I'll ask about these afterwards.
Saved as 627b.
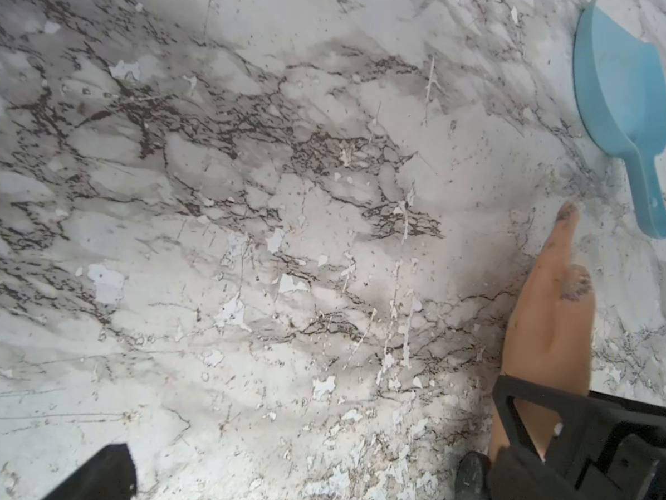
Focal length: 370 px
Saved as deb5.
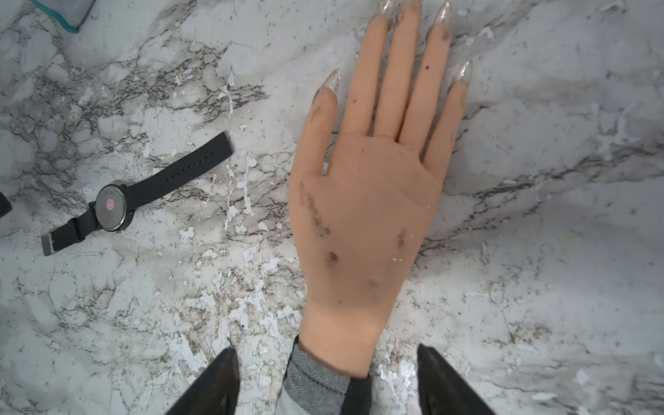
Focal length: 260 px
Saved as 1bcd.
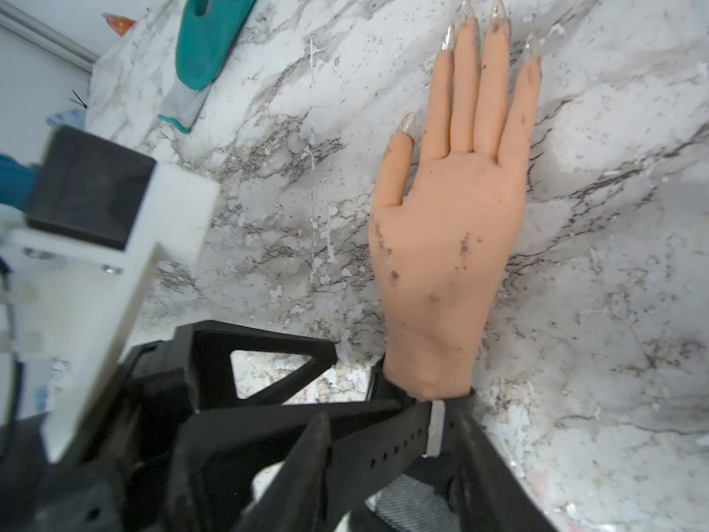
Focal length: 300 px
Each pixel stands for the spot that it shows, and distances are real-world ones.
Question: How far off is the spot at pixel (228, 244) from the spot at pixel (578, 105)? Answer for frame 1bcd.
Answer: about 293 millimetres

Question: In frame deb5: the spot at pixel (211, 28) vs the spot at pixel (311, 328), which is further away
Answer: the spot at pixel (211, 28)

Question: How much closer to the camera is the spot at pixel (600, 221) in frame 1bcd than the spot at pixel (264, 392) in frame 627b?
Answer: 62 millimetres

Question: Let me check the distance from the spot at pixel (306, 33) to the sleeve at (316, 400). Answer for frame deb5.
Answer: about 225 millimetres

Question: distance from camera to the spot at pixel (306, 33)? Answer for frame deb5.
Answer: about 200 millimetres

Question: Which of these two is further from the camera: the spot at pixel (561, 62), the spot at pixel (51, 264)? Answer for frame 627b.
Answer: the spot at pixel (561, 62)

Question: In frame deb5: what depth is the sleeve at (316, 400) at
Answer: about 134 millimetres

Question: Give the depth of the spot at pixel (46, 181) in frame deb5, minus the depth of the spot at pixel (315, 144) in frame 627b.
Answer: 47 millimetres

